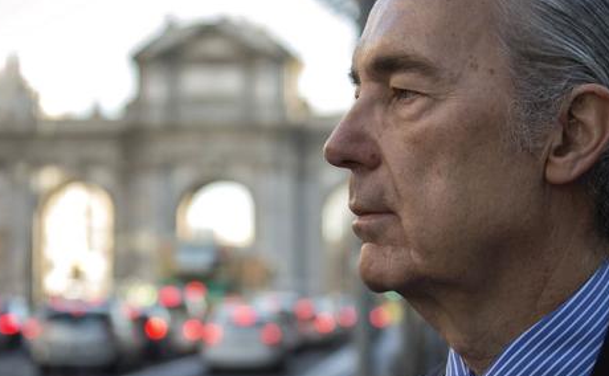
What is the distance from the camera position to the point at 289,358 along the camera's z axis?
3043cm

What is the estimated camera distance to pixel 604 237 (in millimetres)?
1835

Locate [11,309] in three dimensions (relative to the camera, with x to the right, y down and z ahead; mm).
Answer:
(-8561, 3538, 40630)

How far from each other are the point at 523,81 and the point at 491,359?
14.3 inches

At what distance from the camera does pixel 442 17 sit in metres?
1.79

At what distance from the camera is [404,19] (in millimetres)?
1826

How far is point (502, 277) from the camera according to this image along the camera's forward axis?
5.91ft

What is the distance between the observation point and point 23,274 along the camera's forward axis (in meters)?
75.9

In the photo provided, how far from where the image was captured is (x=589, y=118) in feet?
5.82

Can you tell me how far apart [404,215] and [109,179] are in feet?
253

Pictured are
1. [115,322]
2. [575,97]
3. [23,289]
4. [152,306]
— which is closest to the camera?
[575,97]

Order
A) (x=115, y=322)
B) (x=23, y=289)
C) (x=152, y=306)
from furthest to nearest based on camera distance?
(x=23, y=289), (x=152, y=306), (x=115, y=322)

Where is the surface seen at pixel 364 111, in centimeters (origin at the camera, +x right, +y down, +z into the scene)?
(8, -10, 187)

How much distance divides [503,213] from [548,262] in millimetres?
86

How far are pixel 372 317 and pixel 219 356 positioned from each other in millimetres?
13685

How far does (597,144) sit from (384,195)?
0.28 meters

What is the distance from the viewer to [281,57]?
7694 cm

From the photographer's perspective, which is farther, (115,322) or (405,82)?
(115,322)

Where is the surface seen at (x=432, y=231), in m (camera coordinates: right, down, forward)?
(0.16, 0.05, 1.79)

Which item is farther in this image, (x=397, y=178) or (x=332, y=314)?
(x=332, y=314)

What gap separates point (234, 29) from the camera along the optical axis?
76.5m

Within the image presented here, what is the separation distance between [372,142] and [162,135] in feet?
245

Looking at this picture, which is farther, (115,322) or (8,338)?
(8,338)
